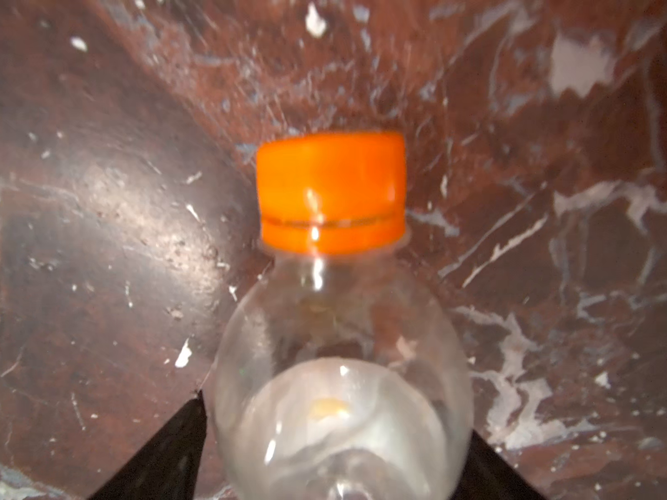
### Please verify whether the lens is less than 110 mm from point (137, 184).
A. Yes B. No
A

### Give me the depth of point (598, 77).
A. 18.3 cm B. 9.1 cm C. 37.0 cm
B

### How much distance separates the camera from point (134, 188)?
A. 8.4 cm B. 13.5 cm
A

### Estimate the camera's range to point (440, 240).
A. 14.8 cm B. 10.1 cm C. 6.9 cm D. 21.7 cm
B

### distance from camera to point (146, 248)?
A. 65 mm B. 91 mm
B

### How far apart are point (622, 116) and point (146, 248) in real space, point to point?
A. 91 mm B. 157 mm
B

